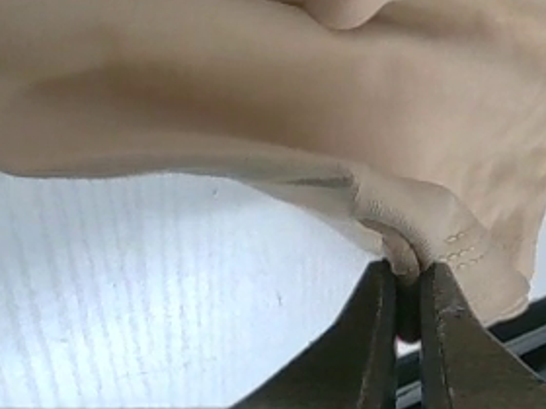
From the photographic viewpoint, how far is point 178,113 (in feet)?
0.55

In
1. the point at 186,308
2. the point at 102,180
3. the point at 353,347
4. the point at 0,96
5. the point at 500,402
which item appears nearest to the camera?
the point at 500,402

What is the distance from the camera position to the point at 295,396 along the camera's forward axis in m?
0.09

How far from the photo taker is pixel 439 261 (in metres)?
0.14

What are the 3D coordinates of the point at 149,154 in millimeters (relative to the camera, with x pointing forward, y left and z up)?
(160, 24, 10)

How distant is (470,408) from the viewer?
0.08 metres

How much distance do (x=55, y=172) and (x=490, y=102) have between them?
11.6 cm

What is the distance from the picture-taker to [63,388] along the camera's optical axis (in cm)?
20.3

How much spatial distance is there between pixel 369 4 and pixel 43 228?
3.39 inches

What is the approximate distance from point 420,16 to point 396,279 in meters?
0.08

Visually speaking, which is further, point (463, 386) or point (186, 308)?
point (186, 308)

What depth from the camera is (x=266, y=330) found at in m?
0.23

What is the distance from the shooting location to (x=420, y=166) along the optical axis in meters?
0.21

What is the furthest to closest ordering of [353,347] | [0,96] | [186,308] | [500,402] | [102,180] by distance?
[186,308]
[102,180]
[0,96]
[353,347]
[500,402]

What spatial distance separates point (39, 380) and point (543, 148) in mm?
156

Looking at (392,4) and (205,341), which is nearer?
(392,4)

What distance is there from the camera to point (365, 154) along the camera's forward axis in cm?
19.8

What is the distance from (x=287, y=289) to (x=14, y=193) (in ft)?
0.26

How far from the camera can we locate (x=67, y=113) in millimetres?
157

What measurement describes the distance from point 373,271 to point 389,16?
0.252 feet

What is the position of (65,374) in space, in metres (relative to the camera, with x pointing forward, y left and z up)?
(0.201, 0.050, -0.042)

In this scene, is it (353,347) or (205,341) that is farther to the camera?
(205,341)

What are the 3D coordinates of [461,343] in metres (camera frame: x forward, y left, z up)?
(0.100, -0.024, -0.018)
